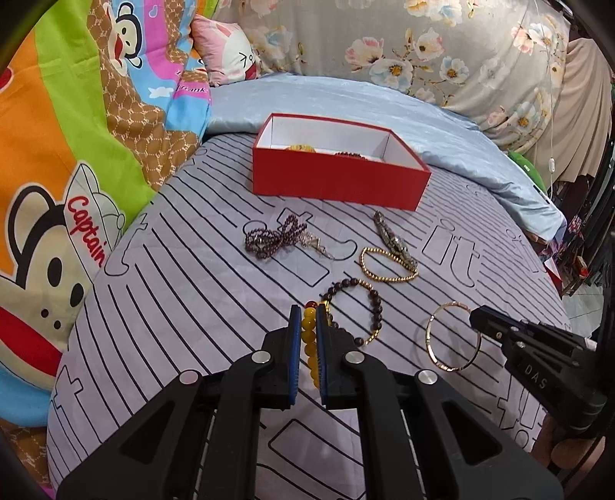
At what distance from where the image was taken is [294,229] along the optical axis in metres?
0.239

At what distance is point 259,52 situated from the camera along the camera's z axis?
33.33 inches

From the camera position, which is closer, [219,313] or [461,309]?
[219,313]

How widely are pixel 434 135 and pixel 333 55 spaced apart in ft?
2.330

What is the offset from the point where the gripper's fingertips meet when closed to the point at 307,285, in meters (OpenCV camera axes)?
(0.000, -0.003, 0.079)

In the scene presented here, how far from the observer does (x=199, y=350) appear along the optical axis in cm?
15.5

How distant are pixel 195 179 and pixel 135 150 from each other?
142 mm

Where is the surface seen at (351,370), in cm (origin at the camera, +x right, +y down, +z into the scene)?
(1.4, 3.9, 6.9)

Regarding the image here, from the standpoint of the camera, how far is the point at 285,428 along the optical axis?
0.411ft

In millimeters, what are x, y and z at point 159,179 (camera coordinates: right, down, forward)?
(-265, -127, 349)

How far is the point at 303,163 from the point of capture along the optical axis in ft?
0.860

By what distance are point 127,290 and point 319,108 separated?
1.863 ft

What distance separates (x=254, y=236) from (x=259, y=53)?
1157mm

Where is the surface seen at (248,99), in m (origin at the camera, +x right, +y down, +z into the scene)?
(-0.161, -0.409, 0.535)

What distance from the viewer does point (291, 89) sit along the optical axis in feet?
2.297

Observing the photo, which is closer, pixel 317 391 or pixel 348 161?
pixel 317 391

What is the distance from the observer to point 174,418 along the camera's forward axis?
0.042 meters

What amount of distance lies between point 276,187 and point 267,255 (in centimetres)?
10.4

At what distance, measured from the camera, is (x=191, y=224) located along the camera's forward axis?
24.0cm

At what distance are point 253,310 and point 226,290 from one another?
0.100 feet

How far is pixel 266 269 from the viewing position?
21.6 cm

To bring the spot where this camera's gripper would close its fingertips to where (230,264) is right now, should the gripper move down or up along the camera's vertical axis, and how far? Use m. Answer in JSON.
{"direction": "up", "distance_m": 0.021}

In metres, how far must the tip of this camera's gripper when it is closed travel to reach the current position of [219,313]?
0.088

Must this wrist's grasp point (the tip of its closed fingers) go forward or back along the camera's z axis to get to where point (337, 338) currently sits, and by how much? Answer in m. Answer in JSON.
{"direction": "back", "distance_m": 0.042}

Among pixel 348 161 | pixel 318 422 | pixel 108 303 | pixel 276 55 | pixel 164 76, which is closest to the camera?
pixel 318 422

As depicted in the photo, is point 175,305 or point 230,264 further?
point 230,264

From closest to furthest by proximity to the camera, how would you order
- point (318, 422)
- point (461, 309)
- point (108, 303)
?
point (318, 422), point (108, 303), point (461, 309)
